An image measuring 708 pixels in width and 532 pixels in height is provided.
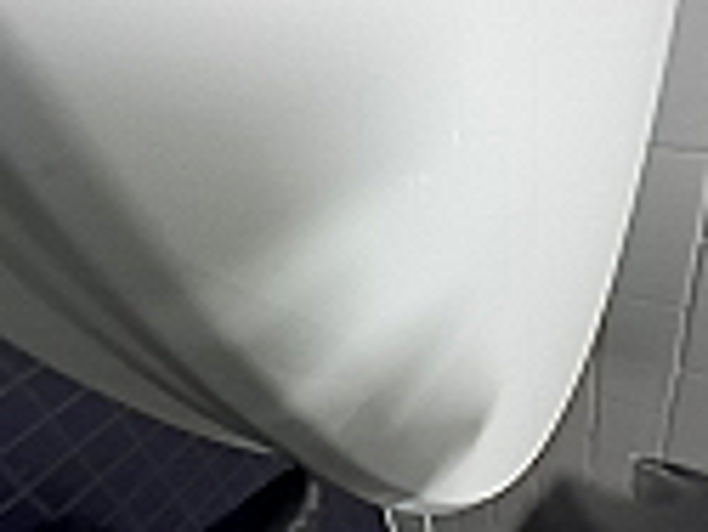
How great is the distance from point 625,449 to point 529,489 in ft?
0.631

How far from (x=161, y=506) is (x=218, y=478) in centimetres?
8.4

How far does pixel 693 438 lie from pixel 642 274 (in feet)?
0.681

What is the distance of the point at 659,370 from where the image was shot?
0.512 meters

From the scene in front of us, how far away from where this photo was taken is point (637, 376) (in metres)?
0.533

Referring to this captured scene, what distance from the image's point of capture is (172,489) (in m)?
0.636

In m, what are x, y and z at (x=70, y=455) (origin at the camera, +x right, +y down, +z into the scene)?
(-0.289, 0.195, 0.532)

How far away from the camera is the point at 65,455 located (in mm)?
528

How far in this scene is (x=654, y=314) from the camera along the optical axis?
48.9cm

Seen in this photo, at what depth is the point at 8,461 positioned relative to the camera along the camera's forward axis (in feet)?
1.598

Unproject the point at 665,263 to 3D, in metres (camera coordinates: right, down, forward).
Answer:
(0.296, -0.003, 0.459)

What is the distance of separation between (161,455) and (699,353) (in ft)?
1.990

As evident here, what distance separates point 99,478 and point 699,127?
0.673 metres

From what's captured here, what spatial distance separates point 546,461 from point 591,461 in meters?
0.067

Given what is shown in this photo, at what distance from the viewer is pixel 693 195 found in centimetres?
41.7

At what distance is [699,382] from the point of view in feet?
1.605

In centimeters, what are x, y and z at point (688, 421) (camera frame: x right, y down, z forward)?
(36.4, 17.0, 52.0)

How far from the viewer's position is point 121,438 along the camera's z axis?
1.880ft
